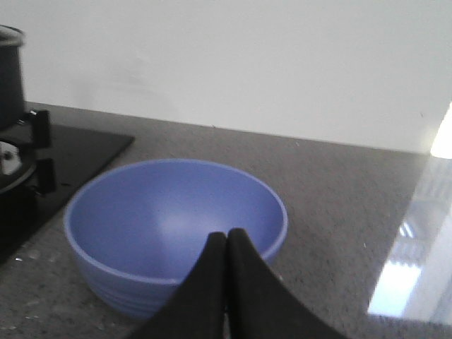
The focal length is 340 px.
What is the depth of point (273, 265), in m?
0.302
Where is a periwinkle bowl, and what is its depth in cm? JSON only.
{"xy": [138, 222], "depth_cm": 29.7}
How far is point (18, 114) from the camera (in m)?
0.362
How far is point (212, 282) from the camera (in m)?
0.081
